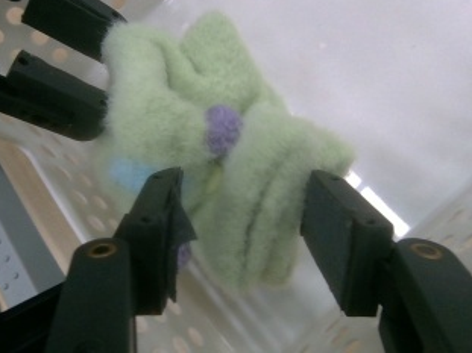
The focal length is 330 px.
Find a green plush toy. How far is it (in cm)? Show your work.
Location: (199, 118)
Opposite edges: (107, 64), (301, 209)
Size in pixels = sqrt((301 - 107)^2 + (209 - 64)^2) = 242 px
Real size: about 7.4 cm
Depth = focal length * real size / size in pixels = 330 * 7.4 / 242 = 10.1 cm
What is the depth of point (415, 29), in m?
0.166
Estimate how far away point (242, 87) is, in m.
0.106
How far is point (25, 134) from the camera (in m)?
0.159
